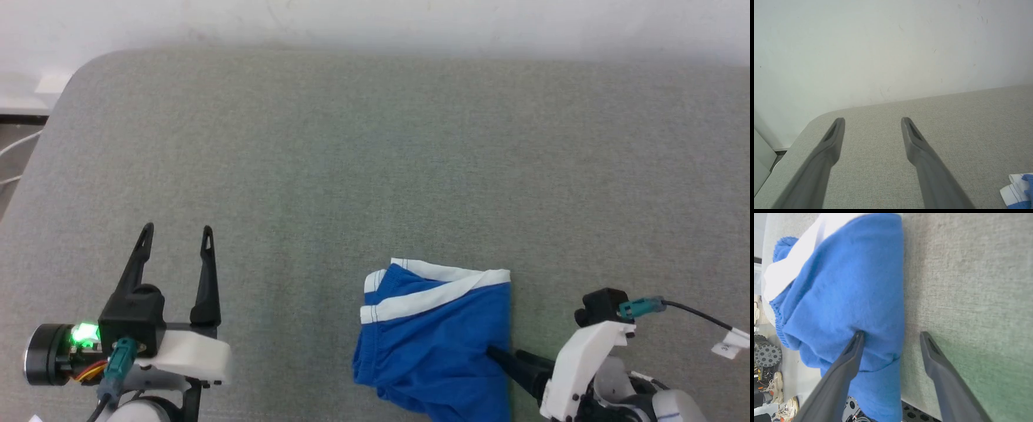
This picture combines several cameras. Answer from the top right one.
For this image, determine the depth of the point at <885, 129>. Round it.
0.38m
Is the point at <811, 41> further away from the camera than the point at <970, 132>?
Yes
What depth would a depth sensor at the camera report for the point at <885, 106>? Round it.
0.50m
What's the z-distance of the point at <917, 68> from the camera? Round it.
0.61m
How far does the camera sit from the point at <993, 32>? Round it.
0.54m
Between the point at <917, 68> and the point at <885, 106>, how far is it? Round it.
0.23m
